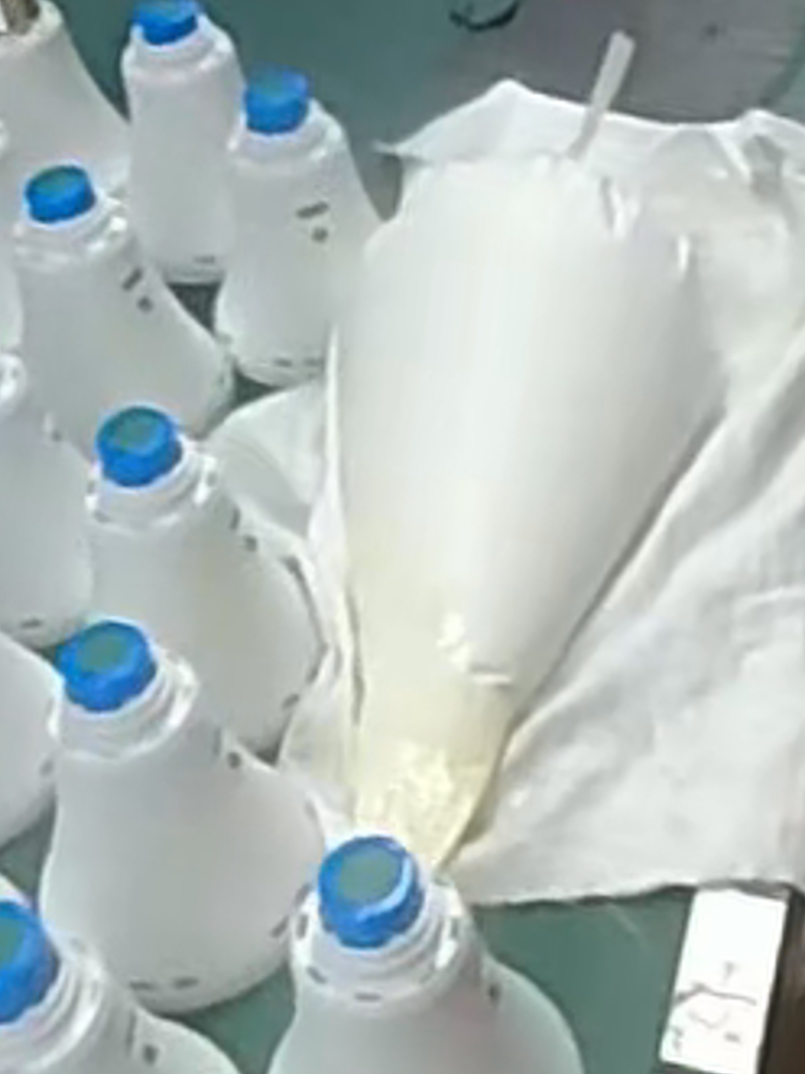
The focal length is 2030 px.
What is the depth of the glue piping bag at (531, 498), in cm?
53.6
